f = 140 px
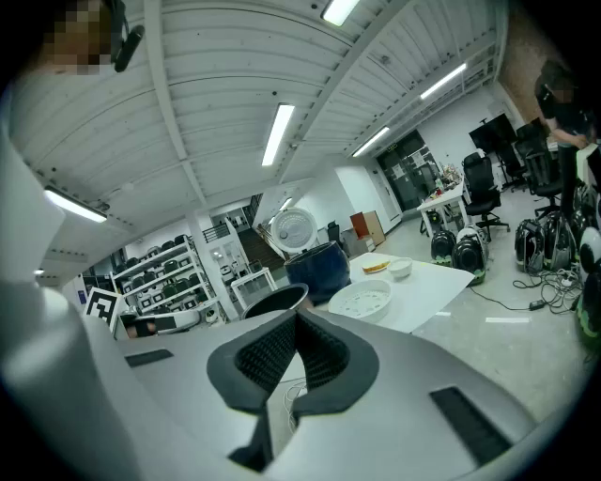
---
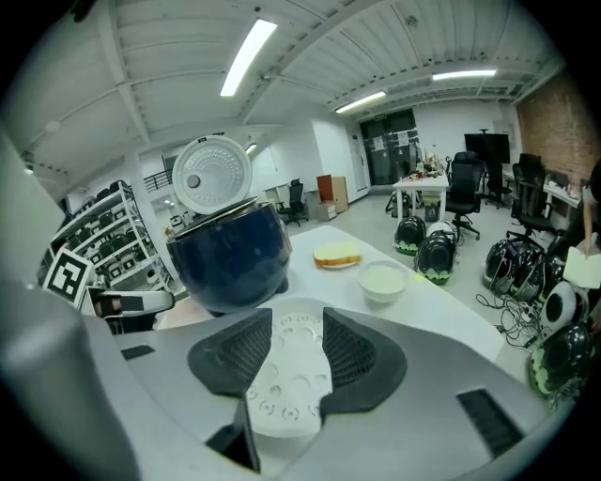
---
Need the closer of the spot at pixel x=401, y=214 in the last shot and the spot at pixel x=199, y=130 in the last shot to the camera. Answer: the spot at pixel x=401, y=214 in the last shot
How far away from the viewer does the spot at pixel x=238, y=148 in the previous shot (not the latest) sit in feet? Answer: about 6.7 ft
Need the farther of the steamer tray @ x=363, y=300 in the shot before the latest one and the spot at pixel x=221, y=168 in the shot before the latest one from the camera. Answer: the spot at pixel x=221, y=168 in the shot before the latest one
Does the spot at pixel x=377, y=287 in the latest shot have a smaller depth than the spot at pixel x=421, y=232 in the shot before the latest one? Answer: yep
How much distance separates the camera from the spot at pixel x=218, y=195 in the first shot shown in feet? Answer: about 10.5 ft
